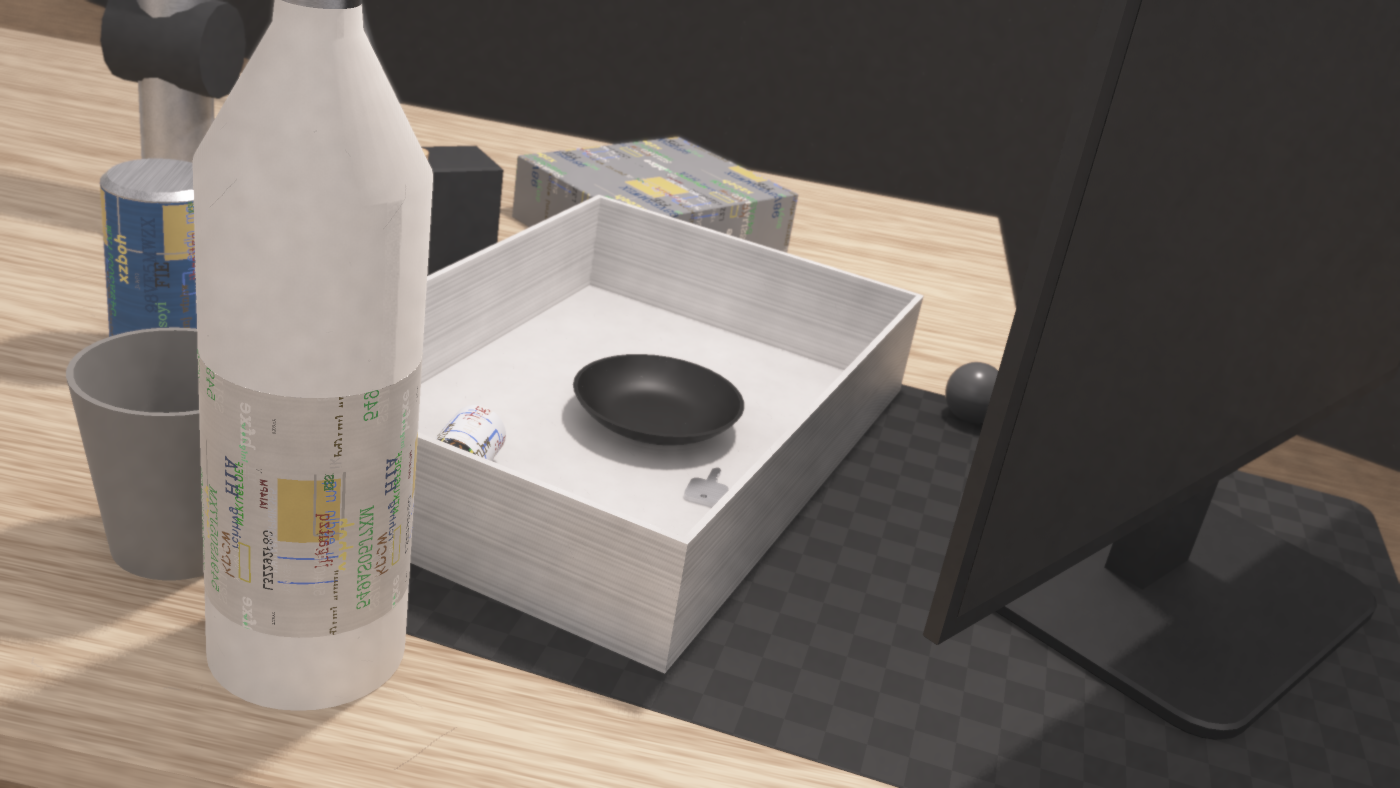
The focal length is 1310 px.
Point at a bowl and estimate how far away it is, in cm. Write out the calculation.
Pixel: (658, 398)
Edge pixels: (573, 387), (742, 412)
Span in the image = sqrt((742 - 573)**2 + (412 - 387)**2) = 171 px
Real span ~ 10.9 cm
Distance from the camera = focal length * real span / span in the image = 1310 * 10.9 / 171 = 83.5 cm
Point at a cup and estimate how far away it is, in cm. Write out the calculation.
Pixel: (144, 447)
Edge pixels: (131, 331), (137, 575)
Span in the image = sqrt((137 - 131)**2 + (575 - 331)**2) = 244 px
Real span ~ 11.8 cm
Distance from the camera = focal length * real span / span in the image = 1310 * 11.8 / 244 = 63.4 cm
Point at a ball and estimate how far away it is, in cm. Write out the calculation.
Pixel: (970, 391)
Edge pixels: (960, 418), (976, 362)
Span in the image = sqrt((976 - 960)**2 + (418 - 362)**2) = 58 px
Real span ~ 4.0 cm
Distance from the camera = focal length * real span / span in the image = 1310 * 4.0 / 58 = 90.3 cm
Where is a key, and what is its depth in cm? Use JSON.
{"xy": [706, 489], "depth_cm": 77.0}
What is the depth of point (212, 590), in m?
0.556
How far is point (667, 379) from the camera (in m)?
0.872
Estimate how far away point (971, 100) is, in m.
3.406
